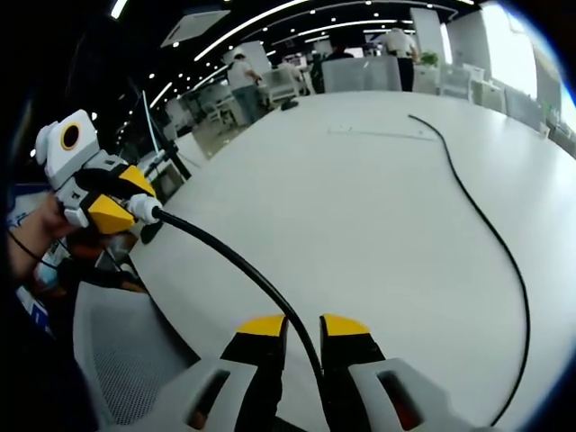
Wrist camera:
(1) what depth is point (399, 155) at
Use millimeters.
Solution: 343 millimeters
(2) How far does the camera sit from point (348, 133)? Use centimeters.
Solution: 46.8 centimeters
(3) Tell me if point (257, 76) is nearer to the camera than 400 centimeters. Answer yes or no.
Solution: Yes
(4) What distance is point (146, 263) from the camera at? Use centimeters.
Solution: 36.1 centimeters
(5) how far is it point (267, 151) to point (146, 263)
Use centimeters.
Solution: 45.9 centimeters
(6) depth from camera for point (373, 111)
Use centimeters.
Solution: 55.6 centimeters
